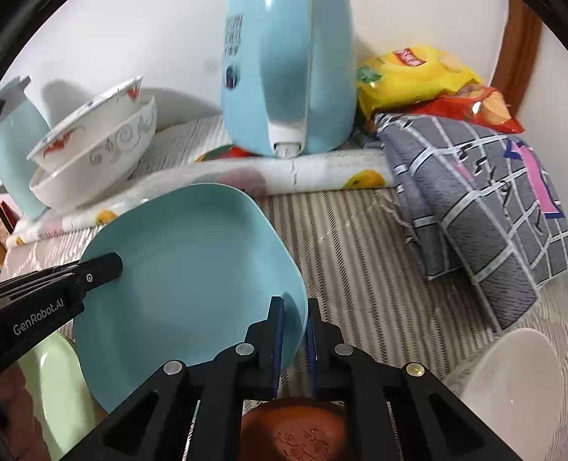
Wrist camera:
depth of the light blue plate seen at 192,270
15.5 cm
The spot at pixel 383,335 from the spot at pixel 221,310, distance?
10.7 cm
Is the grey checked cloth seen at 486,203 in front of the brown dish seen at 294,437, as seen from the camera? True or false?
false
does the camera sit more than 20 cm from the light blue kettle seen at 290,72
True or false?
false
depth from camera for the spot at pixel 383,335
13.0 cm
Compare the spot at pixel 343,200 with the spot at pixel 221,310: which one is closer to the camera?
the spot at pixel 221,310
